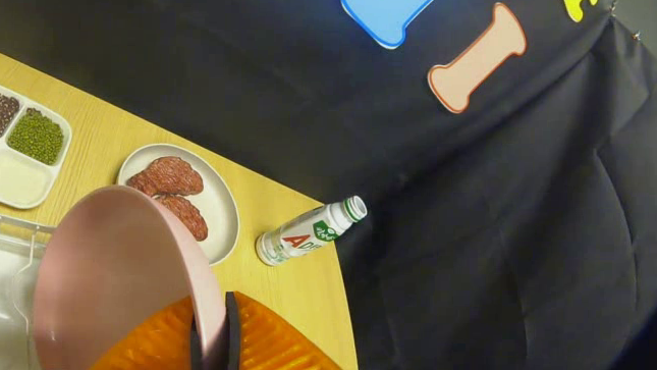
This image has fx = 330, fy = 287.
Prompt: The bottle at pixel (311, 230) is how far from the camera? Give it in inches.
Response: 19.7 in

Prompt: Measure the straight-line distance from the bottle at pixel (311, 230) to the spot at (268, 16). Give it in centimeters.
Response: 37.7 cm

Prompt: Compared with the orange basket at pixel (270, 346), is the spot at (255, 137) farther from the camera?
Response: yes

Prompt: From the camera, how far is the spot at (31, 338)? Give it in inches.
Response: 7.4 in

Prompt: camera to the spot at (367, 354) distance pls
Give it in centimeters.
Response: 92.3 cm

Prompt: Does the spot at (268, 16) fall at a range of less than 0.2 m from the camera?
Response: no

